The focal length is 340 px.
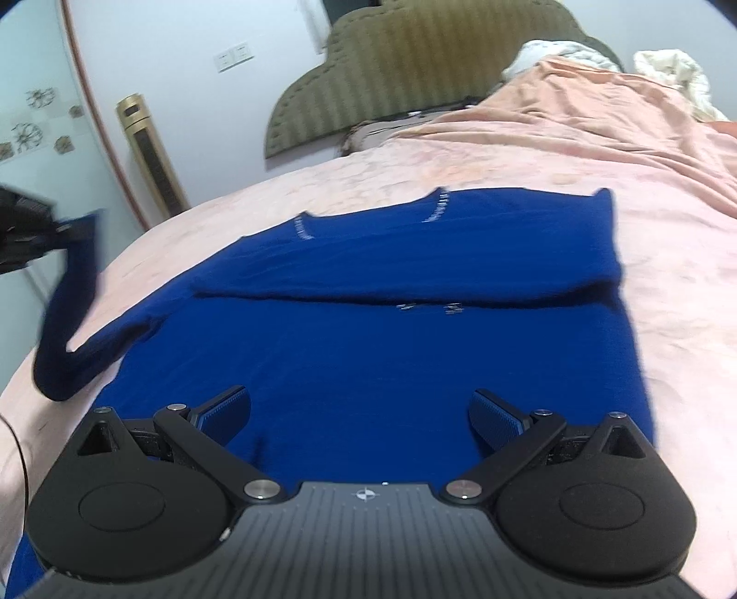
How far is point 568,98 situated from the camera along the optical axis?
0.481m

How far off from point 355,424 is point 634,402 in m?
0.137

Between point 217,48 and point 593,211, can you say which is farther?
point 217,48

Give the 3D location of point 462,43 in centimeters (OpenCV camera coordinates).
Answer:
(44.4, -119.7, 116.1)

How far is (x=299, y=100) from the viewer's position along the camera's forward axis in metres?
1.260

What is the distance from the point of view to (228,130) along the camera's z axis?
1305 millimetres

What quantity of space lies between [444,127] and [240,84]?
112.9cm

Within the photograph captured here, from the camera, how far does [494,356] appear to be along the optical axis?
0.172 meters

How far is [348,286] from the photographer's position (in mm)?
254

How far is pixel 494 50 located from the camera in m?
1.184

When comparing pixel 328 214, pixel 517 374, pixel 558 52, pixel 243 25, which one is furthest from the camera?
pixel 243 25

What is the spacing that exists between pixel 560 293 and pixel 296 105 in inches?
57.06

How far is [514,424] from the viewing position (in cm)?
9.2

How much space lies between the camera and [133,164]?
128.8 centimetres

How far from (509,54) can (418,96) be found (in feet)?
1.767

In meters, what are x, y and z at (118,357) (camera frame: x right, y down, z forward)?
(-0.262, 0.052, 0.296)

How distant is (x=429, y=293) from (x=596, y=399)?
127 mm

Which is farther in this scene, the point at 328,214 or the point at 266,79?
the point at 266,79

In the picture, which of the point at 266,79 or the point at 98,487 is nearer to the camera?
the point at 98,487

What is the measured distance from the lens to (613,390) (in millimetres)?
127

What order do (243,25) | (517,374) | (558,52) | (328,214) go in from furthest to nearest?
(243,25)
(558,52)
(328,214)
(517,374)

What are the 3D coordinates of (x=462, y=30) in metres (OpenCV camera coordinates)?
(0.444, -1.256, 1.121)

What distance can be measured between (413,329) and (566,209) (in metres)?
0.181
